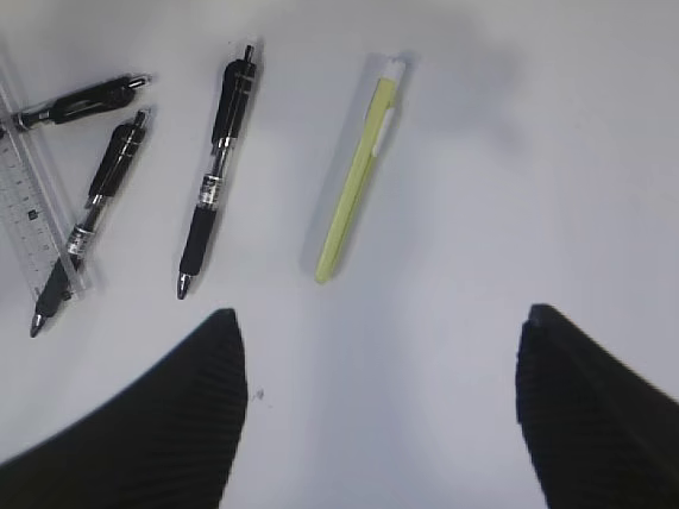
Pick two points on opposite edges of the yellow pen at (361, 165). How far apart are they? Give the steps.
True span ≈ 12.7 cm
Endpoints: (319, 282), (400, 60)
Span in the image = sqrt((400 - 319)^2 + (282 - 60)^2) = 236 px
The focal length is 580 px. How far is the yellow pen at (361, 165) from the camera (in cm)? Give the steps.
Depth = focal length * true span / span in the image = 580 * 12.7 / 236 = 31.2 cm
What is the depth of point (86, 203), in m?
0.339
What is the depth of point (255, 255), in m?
0.334
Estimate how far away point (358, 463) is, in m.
0.332
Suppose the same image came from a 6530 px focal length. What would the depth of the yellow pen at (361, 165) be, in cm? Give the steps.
Depth = focal length * true span / span in the image = 6530 * 12.7 / 236 = 351.4 cm
